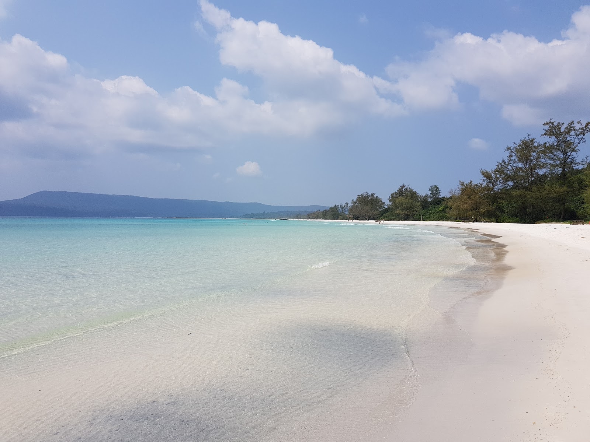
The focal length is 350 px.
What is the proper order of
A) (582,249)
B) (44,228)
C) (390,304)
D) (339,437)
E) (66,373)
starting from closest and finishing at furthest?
(339,437) < (66,373) < (390,304) < (582,249) < (44,228)

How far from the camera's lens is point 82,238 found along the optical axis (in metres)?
34.1

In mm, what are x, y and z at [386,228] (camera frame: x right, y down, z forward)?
(16196, 1336, 61188)

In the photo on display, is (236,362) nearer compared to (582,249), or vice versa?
(236,362)

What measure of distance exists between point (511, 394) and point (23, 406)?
16.6ft

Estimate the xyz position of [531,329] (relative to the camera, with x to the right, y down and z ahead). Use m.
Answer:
(3.88, 1.78, 5.67)

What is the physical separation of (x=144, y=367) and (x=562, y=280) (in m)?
10.1

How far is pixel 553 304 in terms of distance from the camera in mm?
6980

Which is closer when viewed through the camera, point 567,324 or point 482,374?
point 482,374

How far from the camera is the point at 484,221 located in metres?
66.2

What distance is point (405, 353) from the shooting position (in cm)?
500

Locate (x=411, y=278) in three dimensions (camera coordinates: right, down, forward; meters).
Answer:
(3.79, 1.88, 11.25)

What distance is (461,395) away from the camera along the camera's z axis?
360cm

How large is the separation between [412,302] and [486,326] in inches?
84.6

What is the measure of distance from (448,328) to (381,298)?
2.57m

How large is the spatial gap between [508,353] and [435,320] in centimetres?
190

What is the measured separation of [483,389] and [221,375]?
9.94 ft

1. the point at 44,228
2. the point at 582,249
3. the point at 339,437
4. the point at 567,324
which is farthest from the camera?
the point at 44,228

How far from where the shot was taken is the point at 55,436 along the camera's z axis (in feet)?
10.2

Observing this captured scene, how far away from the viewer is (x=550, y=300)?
7.34 meters

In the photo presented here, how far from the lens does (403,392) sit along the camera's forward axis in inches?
148

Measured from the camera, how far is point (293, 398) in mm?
3762

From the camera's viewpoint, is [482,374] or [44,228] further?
[44,228]
